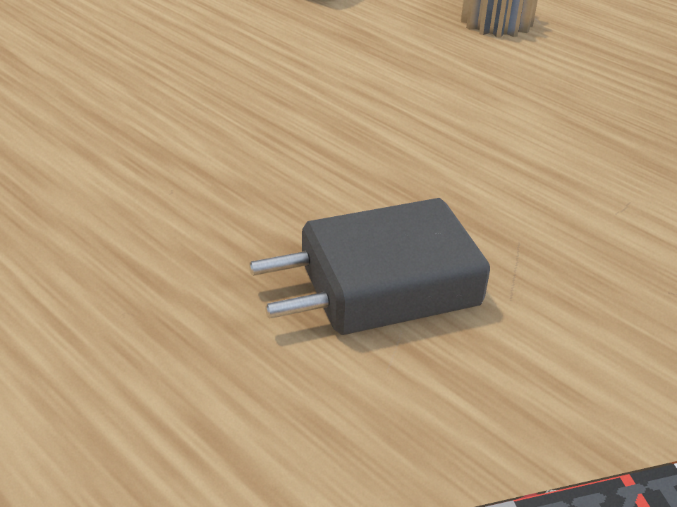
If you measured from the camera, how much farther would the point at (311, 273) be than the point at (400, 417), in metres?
0.035 meters.
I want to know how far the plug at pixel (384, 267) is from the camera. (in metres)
0.242 meters.
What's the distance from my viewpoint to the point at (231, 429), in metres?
0.218 meters.
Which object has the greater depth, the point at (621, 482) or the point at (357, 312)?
The point at (357, 312).
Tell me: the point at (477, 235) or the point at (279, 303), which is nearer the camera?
The point at (279, 303).
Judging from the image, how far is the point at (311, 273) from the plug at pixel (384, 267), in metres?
0.027 meters.
